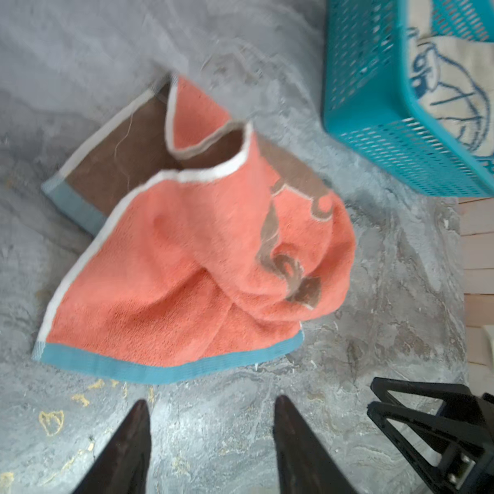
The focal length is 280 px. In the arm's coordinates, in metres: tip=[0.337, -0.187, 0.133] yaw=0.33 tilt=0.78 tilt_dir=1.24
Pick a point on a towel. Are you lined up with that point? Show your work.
Towel: at (217, 258)
Spot straight below the gripper: (122, 352)
Offset right in the picture ~ 0.046 m
Offset up in the picture ~ 0.058 m
Picture right, in the arm's axes = (cos(yaw), sin(yaw)) = (cos(0.33), sin(0.33)) = (0.946, 0.324)
Picture up, in the arm's axes = (-sin(yaw), cos(yaw)) = (-0.324, 0.946)
Move = offset right * picture right + offset up * picture up = 0.046 * (0.946, 0.324) + 0.058 * (-0.324, 0.946) = (0.025, 0.070) m
Target = tip + move = (0.337, -0.187) + (0.025, 0.070) = (0.362, -0.117) m
Distance to move = sqrt(0.025**2 + 0.070**2) = 0.074 m
Lined up (within 0.02 m)? 0.074 >= 0.02, so no
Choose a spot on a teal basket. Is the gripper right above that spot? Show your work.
Teal basket: at (377, 119)
Spot straight below the gripper: (122, 352)
Offset right in the picture ~ 0.226 m
Offset up in the picture ~ 0.198 m
Picture right, in the arm's axes = (cos(yaw), sin(yaw)) = (cos(0.33), sin(0.33)) = (0.946, 0.324)
Picture up, in the arm's axes = (-sin(yaw), cos(yaw)) = (-0.324, 0.946)
Move = offset right * picture right + offset up * picture up = 0.226 * (0.946, 0.324) + 0.198 * (-0.324, 0.946) = (0.150, 0.261) m
Target = tip + move = (0.337, -0.187) + (0.150, 0.261) = (0.487, 0.074) m
Distance to move = sqrt(0.150**2 + 0.261**2) = 0.301 m
Lined up (within 0.02 m)? 0.301 >= 0.02, so no
